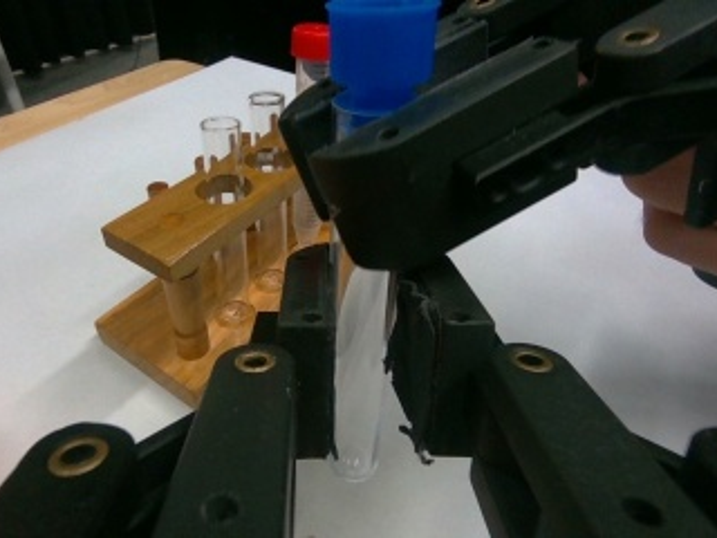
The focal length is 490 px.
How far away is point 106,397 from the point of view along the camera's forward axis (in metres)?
0.209

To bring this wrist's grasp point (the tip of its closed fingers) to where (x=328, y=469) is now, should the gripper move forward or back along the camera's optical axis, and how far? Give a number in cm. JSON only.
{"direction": "forward", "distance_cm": 8.3}

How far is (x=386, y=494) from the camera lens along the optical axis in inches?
7.58

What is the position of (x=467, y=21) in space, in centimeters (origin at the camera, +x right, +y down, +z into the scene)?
(2.4, -5.4, 10.9)

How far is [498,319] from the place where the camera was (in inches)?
10.69

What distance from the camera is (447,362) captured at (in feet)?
0.236

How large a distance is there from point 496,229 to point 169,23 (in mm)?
1345

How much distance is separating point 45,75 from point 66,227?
7.112 ft

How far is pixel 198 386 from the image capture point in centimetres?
20.3

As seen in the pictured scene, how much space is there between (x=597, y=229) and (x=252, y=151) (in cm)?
25.0

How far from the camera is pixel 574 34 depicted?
0.388ft

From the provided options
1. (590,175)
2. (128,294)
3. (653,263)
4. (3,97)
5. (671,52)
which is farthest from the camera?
(3,97)

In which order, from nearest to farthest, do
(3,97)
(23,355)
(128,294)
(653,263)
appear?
(23,355), (128,294), (653,263), (3,97)

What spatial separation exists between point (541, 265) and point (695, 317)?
0.085 metres

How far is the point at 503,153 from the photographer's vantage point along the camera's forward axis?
7.6cm

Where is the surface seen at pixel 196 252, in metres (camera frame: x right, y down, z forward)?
(-0.056, -0.006, 0.165)

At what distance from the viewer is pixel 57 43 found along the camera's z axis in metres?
1.960

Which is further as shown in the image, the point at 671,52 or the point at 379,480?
the point at 379,480

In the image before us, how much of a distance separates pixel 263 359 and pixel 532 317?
23.2cm

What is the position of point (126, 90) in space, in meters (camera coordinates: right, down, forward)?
(-0.248, -0.191, 0.500)

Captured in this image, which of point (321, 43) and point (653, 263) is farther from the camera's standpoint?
point (653, 263)

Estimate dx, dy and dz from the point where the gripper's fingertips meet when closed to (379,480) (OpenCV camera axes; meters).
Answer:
(0.008, 0.077, 0.082)

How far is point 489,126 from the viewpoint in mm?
74

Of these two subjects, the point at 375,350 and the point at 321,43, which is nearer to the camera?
the point at 375,350

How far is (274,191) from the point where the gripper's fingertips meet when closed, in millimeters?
95

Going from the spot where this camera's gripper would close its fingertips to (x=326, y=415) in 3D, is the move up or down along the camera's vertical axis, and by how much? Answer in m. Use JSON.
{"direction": "down", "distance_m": 0.018}

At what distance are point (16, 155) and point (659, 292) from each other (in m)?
0.453
